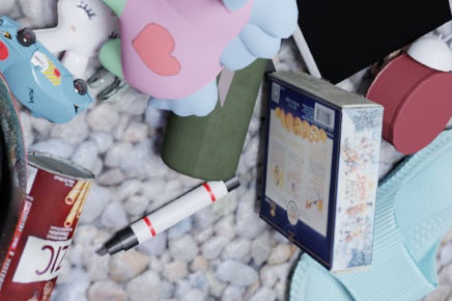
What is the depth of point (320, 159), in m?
0.826
